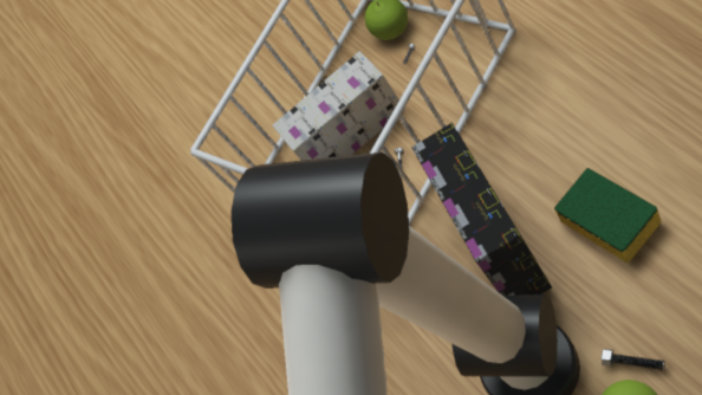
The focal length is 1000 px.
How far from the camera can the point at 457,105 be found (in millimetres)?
1480

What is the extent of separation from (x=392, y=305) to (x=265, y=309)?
646mm

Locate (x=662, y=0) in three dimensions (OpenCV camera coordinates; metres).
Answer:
(0.438, -0.277, 1.423)

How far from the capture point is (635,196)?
125.9cm

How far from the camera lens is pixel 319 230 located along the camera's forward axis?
67.6cm

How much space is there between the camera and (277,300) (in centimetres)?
144.9

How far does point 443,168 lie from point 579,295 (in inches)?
9.37

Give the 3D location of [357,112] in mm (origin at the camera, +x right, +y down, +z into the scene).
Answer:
(9, -123, 1461)

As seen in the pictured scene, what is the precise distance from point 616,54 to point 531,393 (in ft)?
1.660

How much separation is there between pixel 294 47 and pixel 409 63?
8.58 inches

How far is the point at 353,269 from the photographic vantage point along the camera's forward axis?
2.239 ft

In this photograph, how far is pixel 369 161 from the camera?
685 millimetres

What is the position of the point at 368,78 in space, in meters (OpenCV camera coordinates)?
(0.025, -0.171, 1.444)

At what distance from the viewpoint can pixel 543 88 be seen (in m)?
1.435

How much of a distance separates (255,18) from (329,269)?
1.113 meters

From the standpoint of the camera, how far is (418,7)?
5.186ft

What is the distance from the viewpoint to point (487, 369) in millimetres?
1127

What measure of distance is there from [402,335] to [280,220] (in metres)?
0.688
